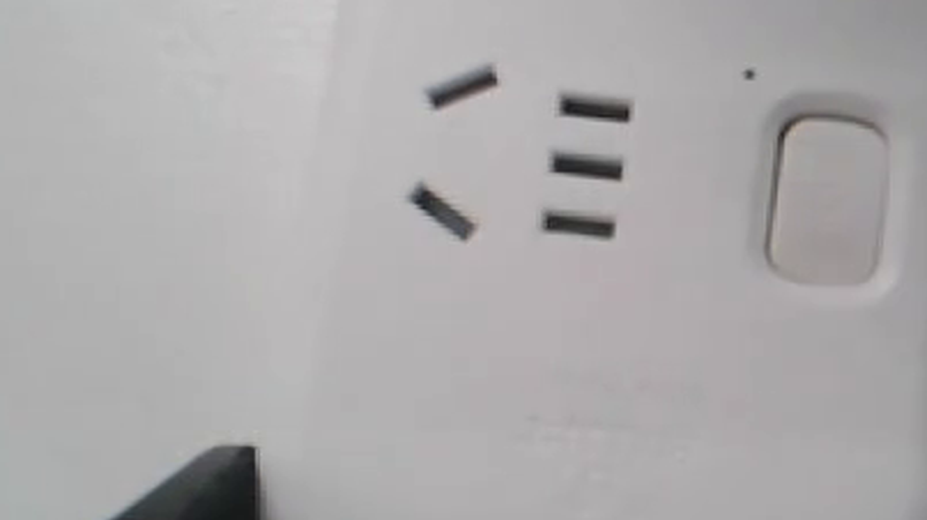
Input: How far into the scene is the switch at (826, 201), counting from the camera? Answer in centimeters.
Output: 11.0 cm.
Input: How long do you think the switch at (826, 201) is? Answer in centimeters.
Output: 1.6 cm.
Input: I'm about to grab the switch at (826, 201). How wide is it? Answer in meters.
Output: 0.011 m.
